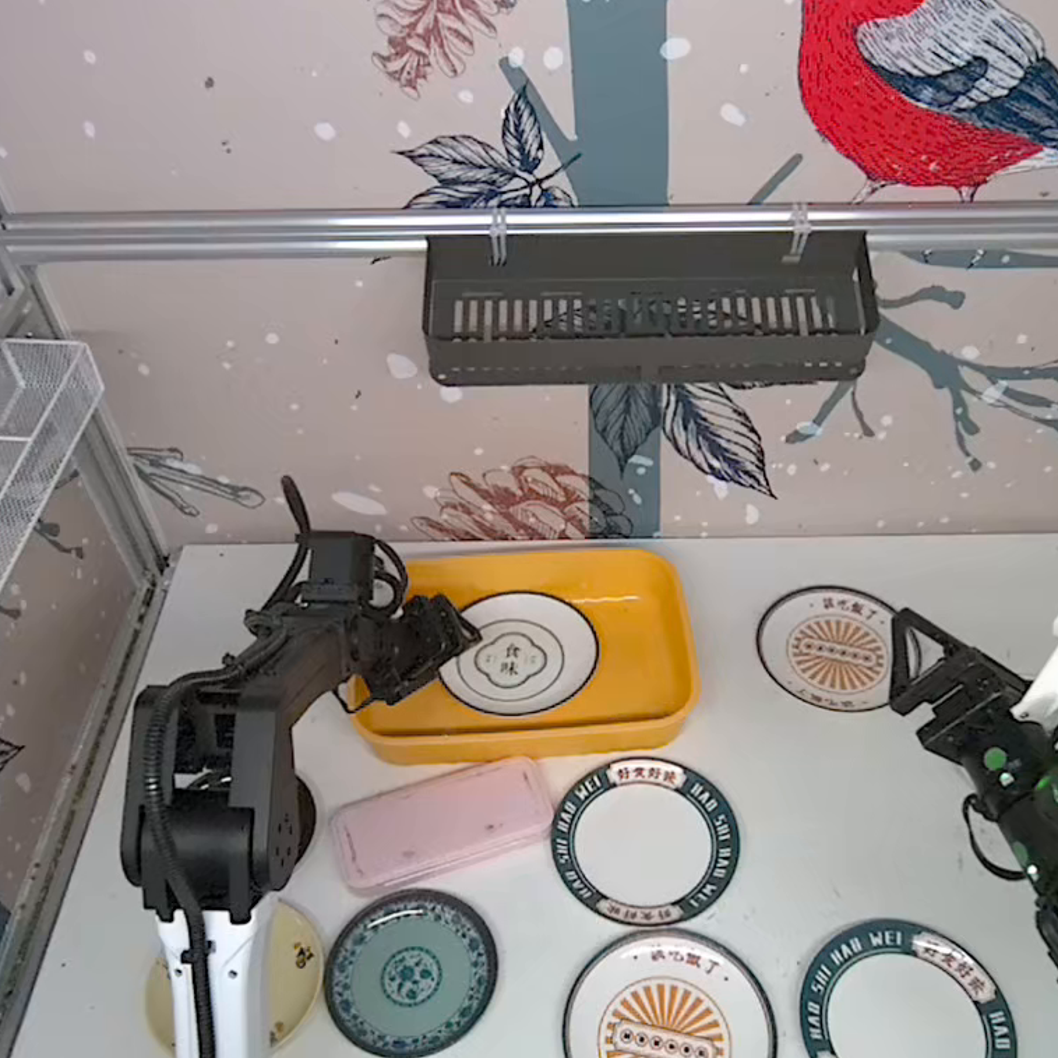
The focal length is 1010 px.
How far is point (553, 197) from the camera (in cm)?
95.6
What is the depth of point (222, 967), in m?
0.620
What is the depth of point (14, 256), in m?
0.942
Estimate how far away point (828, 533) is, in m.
1.234
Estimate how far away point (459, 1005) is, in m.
0.872
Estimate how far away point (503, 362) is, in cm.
92.8
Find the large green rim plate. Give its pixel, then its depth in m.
(906, 1023), 0.861 m
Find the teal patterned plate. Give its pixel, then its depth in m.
(409, 973), 0.893 m
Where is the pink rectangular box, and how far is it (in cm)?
(478, 813), 97.9 cm
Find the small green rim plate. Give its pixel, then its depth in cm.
(641, 839), 97.4 cm
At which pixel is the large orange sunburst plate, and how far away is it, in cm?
(670, 1040), 85.2 cm
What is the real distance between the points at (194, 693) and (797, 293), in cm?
65.4
